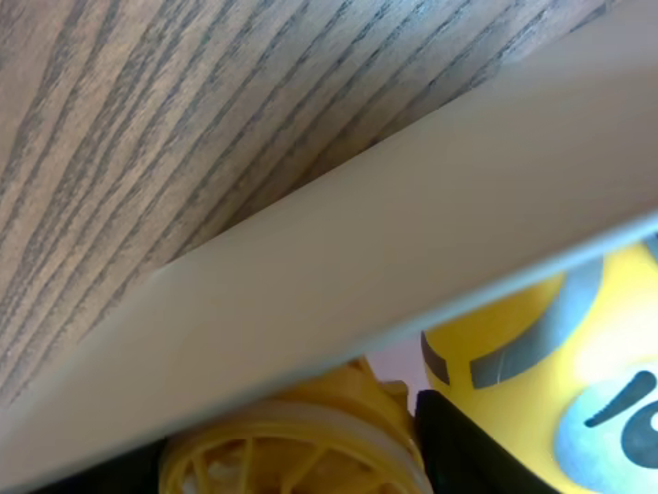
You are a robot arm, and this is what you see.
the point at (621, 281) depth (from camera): 8.3 centimeters
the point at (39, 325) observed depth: 15.3 centimeters
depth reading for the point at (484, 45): 10.7 centimeters
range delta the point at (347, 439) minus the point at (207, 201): -5.8 centimeters
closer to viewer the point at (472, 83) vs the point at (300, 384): the point at (300, 384)
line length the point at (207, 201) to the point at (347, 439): 8.3 centimeters
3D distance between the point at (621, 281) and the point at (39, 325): 17.4 centimeters
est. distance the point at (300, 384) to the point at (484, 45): 8.8 centimeters
